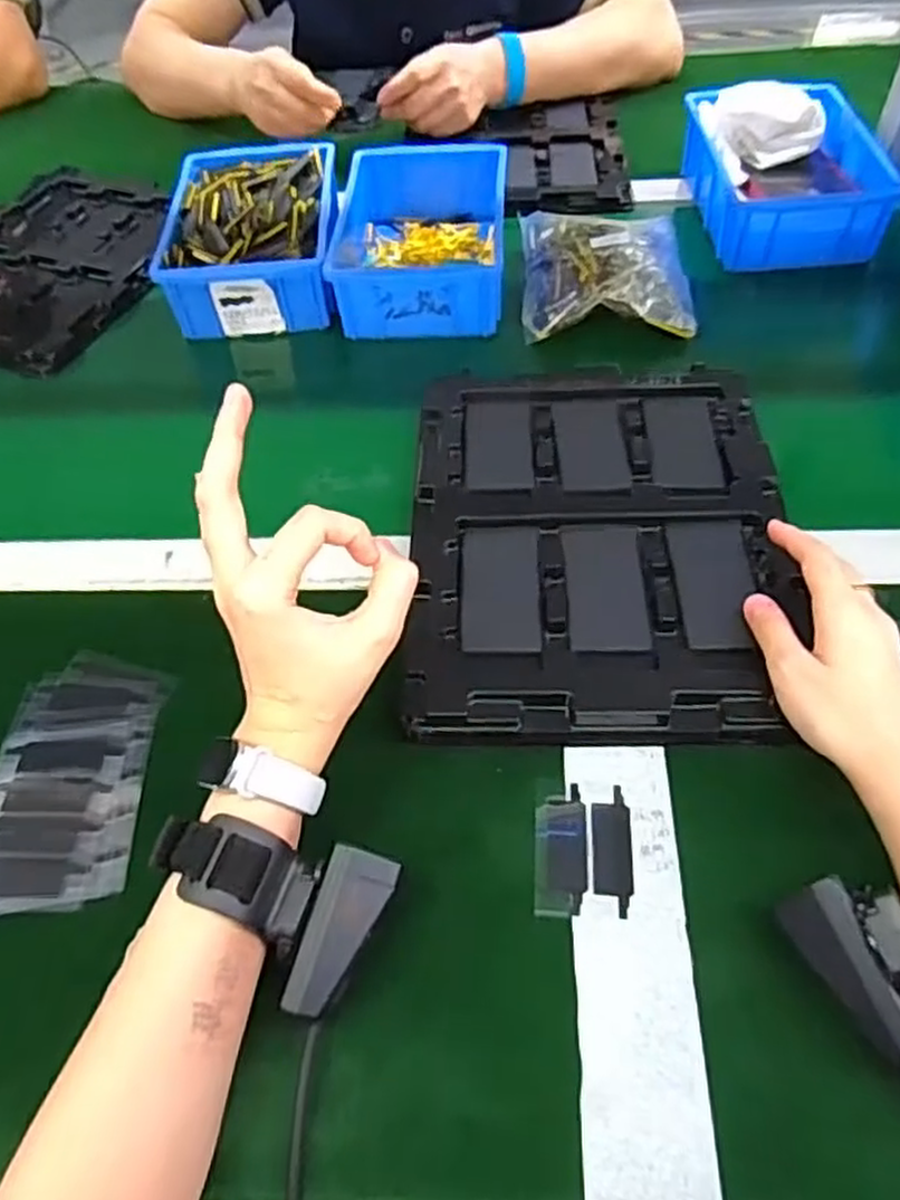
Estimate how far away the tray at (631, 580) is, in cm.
48.8
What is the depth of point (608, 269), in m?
0.64
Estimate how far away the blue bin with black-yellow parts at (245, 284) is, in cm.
70.9
